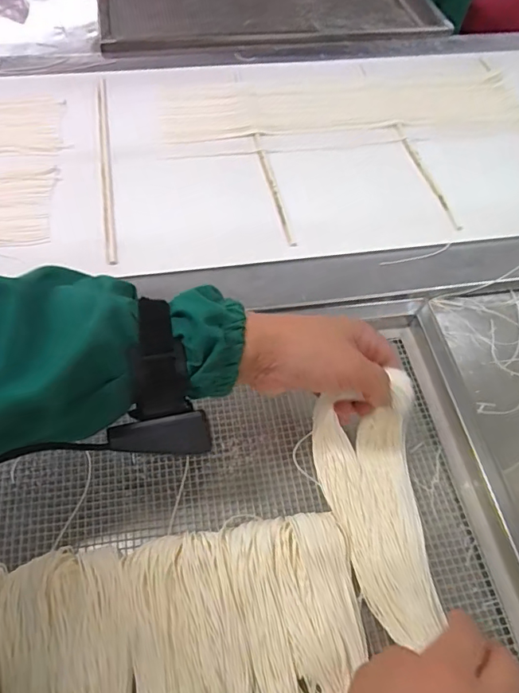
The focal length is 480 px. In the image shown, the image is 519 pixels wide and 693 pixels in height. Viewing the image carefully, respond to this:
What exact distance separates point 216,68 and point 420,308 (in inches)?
19.97

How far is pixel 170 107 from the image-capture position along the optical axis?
66.8 centimetres

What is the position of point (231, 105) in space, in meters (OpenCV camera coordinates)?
(-0.042, -0.347, 0.681)

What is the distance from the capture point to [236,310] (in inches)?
13.22

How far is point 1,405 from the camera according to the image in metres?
0.267

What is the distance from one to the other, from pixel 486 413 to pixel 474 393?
22mm

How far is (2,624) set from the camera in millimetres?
345

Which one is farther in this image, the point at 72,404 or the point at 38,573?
the point at 38,573

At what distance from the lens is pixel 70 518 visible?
399 millimetres

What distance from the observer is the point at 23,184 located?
0.563 meters

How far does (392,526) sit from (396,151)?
473 millimetres

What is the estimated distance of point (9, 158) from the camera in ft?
1.919

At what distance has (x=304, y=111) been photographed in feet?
2.232

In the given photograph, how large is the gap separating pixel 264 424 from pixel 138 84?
0.566 meters

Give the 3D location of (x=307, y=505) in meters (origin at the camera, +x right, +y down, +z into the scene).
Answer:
(0.040, 0.136, 0.424)

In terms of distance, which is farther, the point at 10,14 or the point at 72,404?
the point at 10,14

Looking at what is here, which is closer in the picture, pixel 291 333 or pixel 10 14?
pixel 291 333

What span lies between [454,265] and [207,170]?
319mm

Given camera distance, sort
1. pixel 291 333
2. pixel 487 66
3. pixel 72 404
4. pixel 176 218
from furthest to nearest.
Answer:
pixel 487 66, pixel 176 218, pixel 291 333, pixel 72 404

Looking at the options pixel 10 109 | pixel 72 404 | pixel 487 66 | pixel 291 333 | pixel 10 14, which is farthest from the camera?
pixel 10 14

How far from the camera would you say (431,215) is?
1.922 ft

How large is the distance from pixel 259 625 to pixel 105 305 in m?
0.258

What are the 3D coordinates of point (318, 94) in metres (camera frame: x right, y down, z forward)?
(0.085, -0.372, 0.706)
